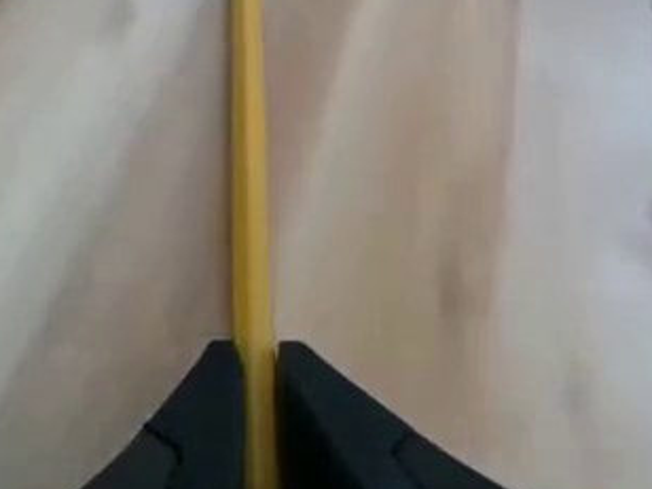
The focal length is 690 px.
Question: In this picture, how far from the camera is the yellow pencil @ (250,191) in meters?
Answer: 0.124

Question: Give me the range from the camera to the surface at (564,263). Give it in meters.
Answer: 0.151

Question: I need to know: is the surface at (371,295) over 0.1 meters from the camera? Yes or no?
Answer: yes

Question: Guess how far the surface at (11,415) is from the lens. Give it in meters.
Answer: 0.092

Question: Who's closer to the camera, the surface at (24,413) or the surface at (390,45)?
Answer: surface at (24,413)

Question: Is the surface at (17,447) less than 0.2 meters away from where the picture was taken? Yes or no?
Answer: yes

